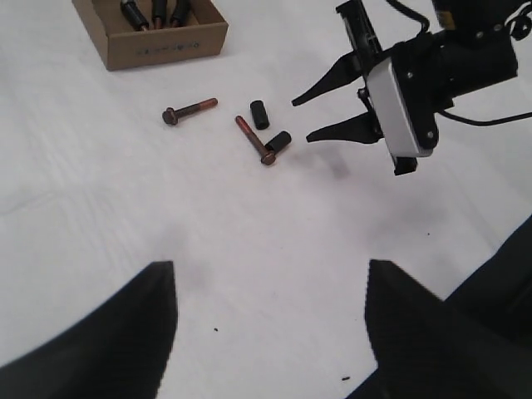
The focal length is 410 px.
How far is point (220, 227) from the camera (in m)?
0.440
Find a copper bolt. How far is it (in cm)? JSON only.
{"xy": [267, 155], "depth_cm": 48.8}
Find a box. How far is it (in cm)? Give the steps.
Location: (122, 47)
Endpoints: (89, 35), (225, 35)
Size in pixels = 225 - 89 = 136 px
Physical size: about 16.2 cm
Distance = focal length * physical size / size in pixels = 410 * 16.2 / 136 = 48.8 cm
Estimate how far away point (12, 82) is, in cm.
44.2
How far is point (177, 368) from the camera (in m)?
0.361
